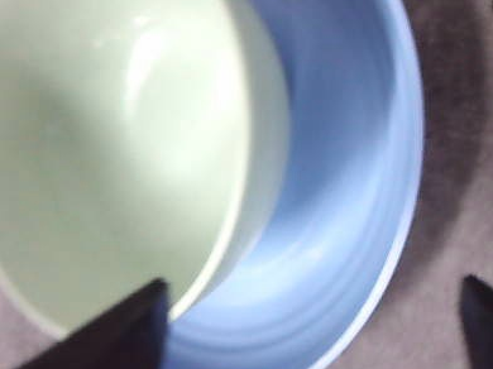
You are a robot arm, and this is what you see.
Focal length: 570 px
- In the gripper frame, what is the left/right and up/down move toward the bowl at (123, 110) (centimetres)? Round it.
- 8 cm left / 0 cm up.
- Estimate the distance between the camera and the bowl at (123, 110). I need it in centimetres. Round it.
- About 25 cm.
